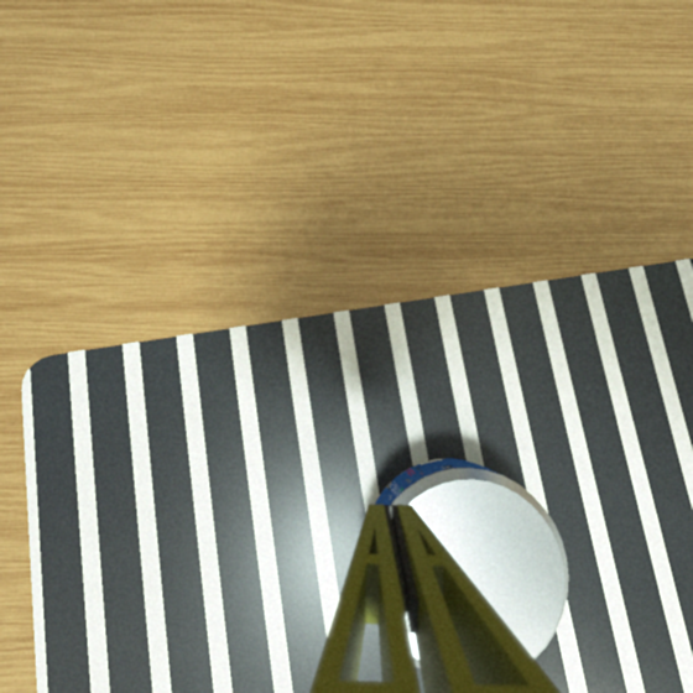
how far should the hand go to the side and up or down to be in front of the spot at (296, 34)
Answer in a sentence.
The offset is 0.045m left and 0.226m up.
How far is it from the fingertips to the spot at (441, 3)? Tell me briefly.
Estimated at 0.291m.
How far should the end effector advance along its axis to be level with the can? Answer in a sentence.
It's 0.053m.
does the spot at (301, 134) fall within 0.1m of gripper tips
No
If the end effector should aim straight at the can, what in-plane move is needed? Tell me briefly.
About 0.047m right and 0.038m down.
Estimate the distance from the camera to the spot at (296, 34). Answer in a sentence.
It's 0.228m away.
